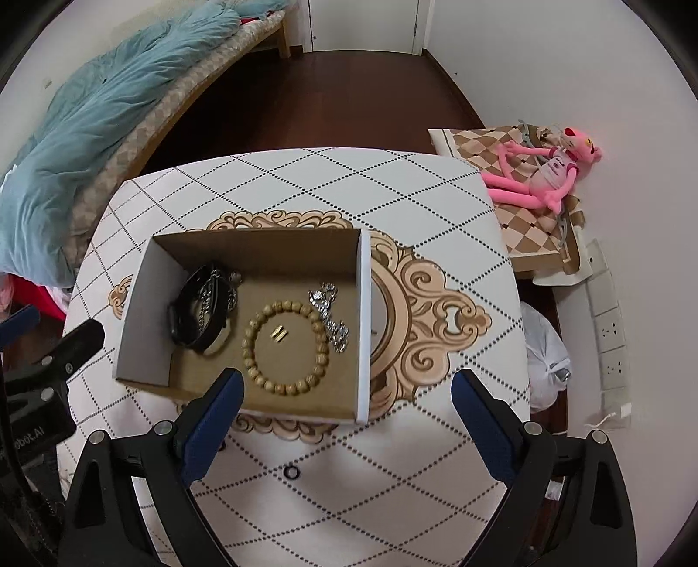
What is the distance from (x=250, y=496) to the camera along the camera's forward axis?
0.550ft

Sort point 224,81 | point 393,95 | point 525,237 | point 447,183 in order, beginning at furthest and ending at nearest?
point 224,81, point 393,95, point 525,237, point 447,183

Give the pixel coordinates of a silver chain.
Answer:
[210, 290]

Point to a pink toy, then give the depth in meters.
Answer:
(541, 175), 0.493 meters

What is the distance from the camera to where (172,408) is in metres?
0.19

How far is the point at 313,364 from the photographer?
0.21 metres

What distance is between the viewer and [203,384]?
0.20 meters

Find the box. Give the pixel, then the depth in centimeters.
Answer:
(364, 327), 14.8 centimeters

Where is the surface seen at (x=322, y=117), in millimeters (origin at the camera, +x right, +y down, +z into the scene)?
(-113, -823, 1035)

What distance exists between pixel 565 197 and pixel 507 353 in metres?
0.59

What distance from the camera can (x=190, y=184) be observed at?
0.29 metres

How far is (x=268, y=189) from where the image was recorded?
28.0cm

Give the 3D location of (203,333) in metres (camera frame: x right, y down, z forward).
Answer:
(-0.114, 0.030, 0.193)

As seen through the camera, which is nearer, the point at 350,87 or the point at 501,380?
the point at 501,380

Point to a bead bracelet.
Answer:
[286, 347]

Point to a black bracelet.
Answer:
(196, 314)

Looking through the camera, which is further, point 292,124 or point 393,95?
point 393,95

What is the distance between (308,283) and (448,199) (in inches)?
7.12

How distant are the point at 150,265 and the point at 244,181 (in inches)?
6.38

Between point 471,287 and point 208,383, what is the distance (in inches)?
9.97

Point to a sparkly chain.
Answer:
(323,305)

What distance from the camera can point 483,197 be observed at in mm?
276

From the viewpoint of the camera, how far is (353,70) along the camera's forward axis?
1.27 metres
